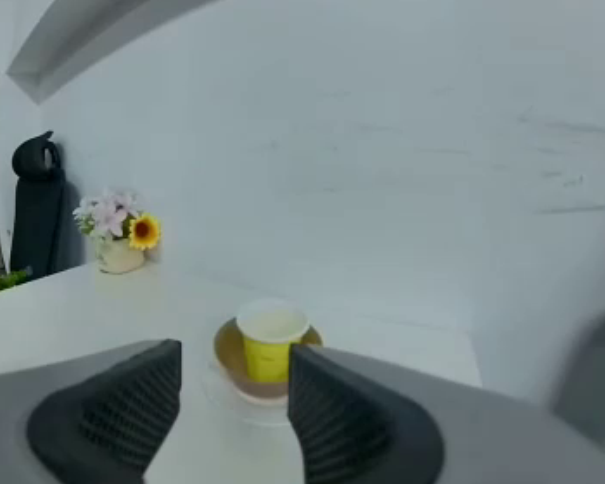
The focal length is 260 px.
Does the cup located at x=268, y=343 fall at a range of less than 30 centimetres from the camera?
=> yep
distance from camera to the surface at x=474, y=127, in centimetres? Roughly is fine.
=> 31 centimetres, roughly.
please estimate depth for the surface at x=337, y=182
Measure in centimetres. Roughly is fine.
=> Somewhere near 39 centimetres.
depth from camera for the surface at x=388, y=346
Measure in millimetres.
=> That's 352 millimetres.
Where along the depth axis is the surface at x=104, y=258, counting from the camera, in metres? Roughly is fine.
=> 0.47 metres.
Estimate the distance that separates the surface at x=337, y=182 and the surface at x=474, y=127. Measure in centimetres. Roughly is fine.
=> Around 20 centimetres.
